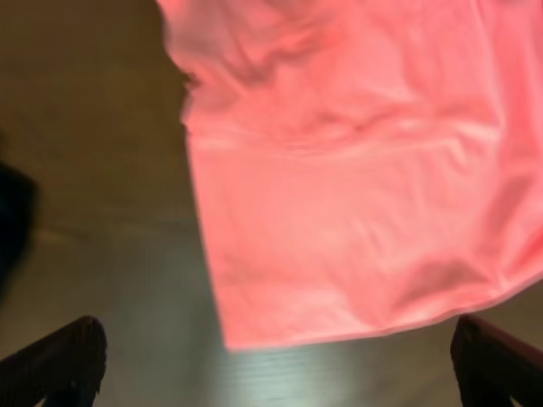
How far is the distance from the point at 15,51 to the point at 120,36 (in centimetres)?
8.5

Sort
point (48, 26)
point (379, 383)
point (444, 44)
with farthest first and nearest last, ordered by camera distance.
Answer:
point (379, 383), point (444, 44), point (48, 26)

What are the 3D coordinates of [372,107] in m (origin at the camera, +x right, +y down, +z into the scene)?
(0.092, -0.087, 0.335)

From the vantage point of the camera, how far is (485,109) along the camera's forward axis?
0.35m

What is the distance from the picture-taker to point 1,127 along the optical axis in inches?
11.94

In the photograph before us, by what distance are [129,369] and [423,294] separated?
0.944 ft

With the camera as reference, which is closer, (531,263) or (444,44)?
(444,44)

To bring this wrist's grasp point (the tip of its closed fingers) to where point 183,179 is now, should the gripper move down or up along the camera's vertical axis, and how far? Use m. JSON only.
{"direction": "up", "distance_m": 0.055}

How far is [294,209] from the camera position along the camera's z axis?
1.105 ft

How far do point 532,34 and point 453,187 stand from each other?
16.1 cm

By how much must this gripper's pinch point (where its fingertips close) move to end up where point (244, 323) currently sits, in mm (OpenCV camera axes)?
(-24, 79, 248)

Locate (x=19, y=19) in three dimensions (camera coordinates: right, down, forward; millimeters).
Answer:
(-205, -150, 297)

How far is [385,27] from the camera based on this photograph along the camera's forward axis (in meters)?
0.33

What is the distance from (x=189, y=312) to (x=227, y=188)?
0.12 m

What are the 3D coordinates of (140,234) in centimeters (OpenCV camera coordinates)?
(-11.6, 2.7, 32.5)

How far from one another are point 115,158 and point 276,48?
0.555 feet

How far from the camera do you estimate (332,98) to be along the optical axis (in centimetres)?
33.0

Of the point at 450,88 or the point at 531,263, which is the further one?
the point at 531,263

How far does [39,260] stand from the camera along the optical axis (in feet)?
1.04

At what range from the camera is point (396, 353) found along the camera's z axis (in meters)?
0.36

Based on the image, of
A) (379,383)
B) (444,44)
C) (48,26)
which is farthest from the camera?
(379,383)

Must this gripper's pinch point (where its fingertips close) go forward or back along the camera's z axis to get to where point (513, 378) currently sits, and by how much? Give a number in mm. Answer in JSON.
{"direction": "back", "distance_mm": 24}

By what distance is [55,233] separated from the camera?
31.7 cm

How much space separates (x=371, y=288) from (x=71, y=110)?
0.31 metres

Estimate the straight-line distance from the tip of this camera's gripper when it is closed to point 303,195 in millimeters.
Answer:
247

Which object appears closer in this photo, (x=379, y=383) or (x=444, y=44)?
(x=444, y=44)

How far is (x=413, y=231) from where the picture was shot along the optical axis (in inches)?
13.81
